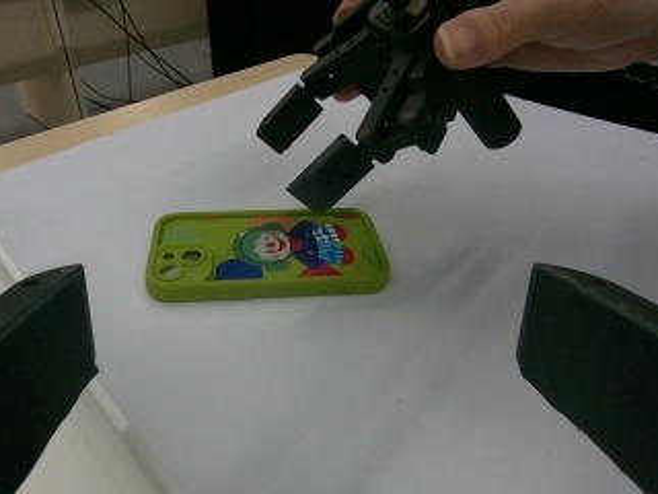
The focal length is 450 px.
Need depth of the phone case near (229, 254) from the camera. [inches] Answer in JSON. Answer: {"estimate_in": 11.4}
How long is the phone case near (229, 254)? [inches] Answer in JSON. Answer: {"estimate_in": 5.9}
